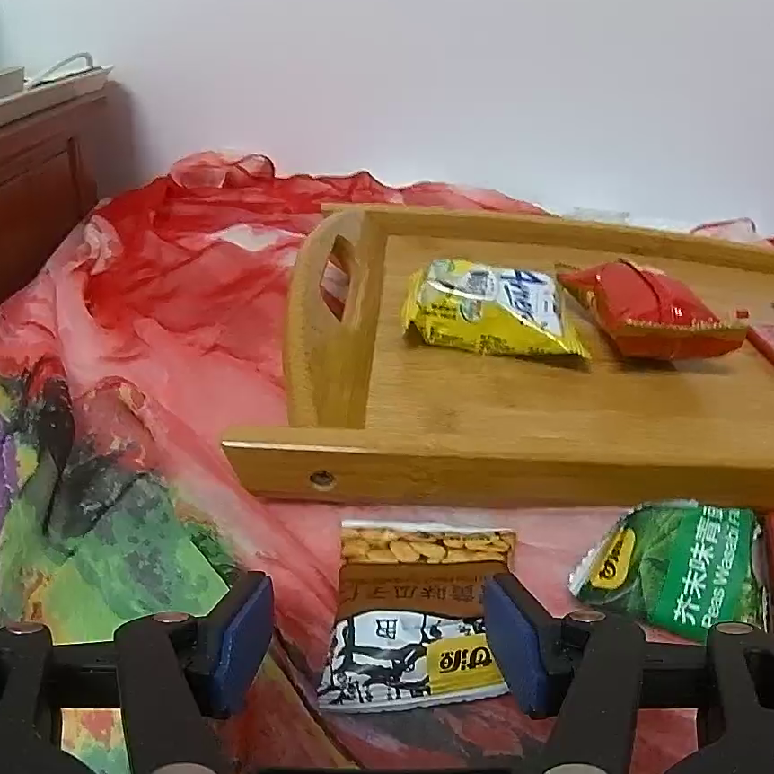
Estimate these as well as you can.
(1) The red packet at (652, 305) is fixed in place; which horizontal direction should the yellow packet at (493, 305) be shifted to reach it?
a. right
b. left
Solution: a. right
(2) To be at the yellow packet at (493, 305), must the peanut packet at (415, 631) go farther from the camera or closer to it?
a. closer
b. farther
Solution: b. farther
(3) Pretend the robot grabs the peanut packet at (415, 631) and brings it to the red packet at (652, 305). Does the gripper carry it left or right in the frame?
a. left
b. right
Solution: b. right
